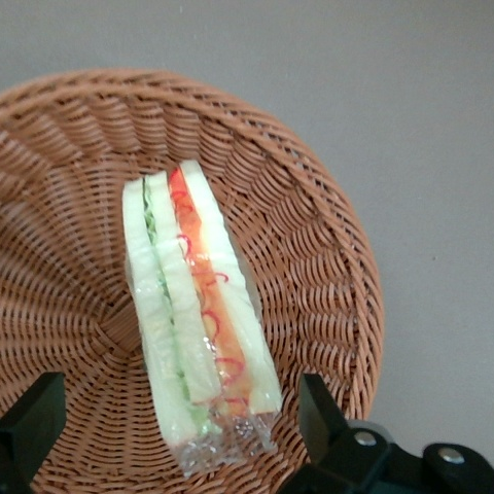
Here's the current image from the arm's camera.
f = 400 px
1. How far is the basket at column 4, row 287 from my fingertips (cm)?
15.3
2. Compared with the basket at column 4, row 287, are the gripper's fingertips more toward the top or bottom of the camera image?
bottom
